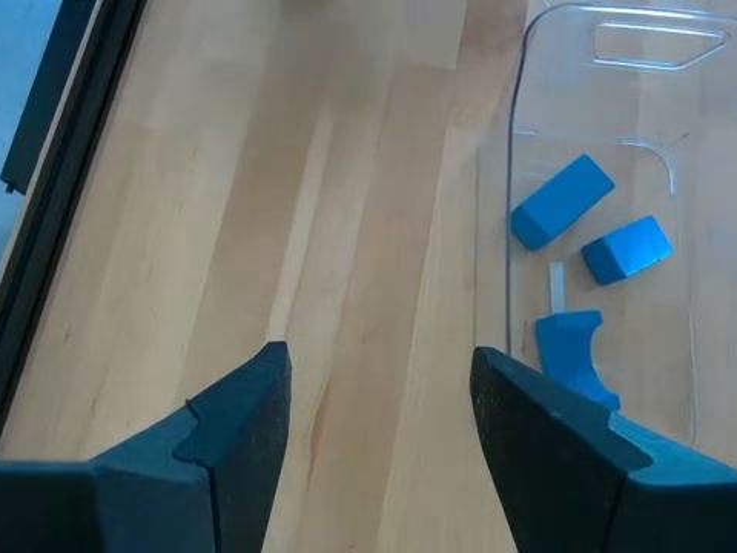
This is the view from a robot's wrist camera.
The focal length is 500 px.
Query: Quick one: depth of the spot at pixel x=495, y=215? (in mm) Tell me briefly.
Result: The depth of the spot at pixel x=495, y=215 is 364 millimetres.
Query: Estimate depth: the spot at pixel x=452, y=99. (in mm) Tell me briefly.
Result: The range from the camera to the spot at pixel x=452, y=99 is 385 millimetres.
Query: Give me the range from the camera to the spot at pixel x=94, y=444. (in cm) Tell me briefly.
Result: In this image, the depth of the spot at pixel x=94, y=444 is roughly 29.8 centimetres.
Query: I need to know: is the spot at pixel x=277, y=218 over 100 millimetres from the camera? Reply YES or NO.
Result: YES
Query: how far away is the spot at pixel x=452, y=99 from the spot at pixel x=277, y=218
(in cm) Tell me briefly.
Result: Straight-line distance, the spot at pixel x=277, y=218 to the spot at pixel x=452, y=99: 16.4 centimetres.
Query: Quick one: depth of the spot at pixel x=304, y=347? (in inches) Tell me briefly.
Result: The distance between the lens and the spot at pixel x=304, y=347 is 12.9 inches.
